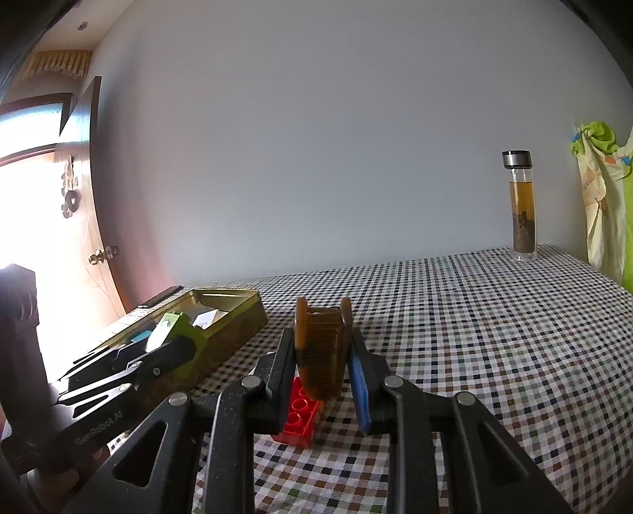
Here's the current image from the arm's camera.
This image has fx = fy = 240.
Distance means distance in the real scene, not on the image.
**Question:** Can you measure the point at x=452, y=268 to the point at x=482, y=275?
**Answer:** 0.068 metres

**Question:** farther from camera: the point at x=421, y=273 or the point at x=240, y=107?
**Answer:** The point at x=240, y=107

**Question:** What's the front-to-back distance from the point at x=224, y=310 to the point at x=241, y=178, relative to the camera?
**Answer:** 0.147 metres

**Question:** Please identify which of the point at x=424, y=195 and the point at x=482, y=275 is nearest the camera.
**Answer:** The point at x=482, y=275

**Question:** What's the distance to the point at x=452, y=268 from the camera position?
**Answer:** 0.410 metres

